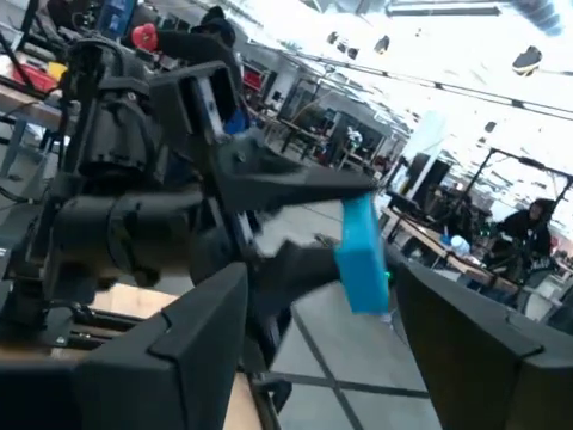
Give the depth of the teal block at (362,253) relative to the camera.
approximately 154 millimeters

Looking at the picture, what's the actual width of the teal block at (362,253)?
approximately 19 millimeters

